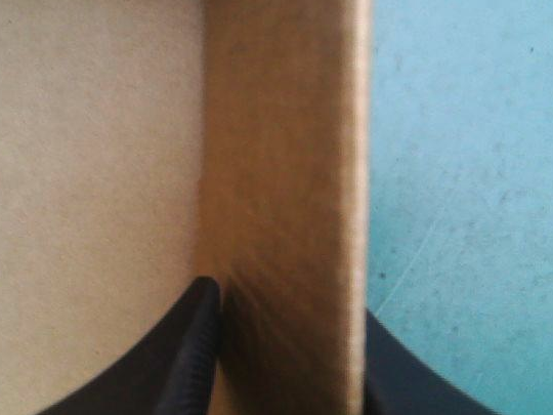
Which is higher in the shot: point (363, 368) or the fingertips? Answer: The fingertips.
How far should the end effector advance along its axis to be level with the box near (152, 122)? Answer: 5.7 cm.
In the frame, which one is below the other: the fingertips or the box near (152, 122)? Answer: The fingertips.
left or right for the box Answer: Left.
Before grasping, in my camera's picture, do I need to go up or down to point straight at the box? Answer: Up.
